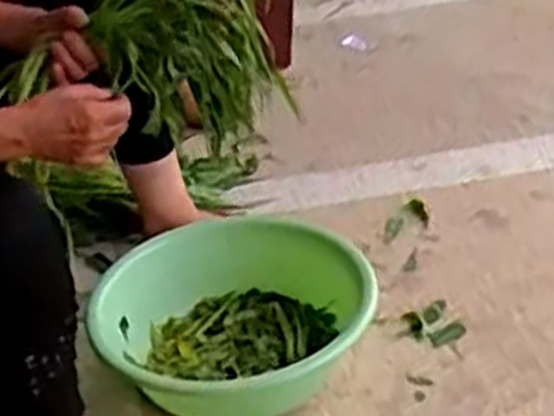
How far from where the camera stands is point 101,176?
1521 mm

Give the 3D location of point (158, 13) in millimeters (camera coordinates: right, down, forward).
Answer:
(-129, -212, 1067)

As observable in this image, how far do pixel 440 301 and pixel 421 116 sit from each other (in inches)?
23.83

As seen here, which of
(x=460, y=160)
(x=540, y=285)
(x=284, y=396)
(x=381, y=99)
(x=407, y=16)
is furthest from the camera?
(x=407, y=16)

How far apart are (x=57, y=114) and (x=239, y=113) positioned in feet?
0.675

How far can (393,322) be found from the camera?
1.344m

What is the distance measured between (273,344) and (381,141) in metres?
0.666

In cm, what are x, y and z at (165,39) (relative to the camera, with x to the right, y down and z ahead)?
(-12.5, -18.9, 109.7)

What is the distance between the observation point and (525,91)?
1936 mm

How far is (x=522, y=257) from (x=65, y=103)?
0.719 meters

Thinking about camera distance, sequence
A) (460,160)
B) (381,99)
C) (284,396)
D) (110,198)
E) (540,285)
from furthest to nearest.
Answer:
(381,99) → (460,160) → (110,198) → (540,285) → (284,396)

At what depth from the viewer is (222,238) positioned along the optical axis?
1.338 meters

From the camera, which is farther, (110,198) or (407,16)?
(407,16)

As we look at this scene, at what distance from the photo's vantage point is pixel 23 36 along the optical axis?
47.99 inches

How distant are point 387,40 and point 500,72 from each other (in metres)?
0.283

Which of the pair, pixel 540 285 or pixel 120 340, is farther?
pixel 540 285

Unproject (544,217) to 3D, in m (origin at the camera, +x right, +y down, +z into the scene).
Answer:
(0.402, 0.014, 1.550)

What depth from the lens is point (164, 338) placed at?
1.325 m

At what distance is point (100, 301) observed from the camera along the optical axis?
1225mm

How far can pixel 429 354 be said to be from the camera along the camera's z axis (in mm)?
1289

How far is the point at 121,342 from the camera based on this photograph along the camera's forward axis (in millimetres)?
1234

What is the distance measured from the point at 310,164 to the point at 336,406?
0.662 m
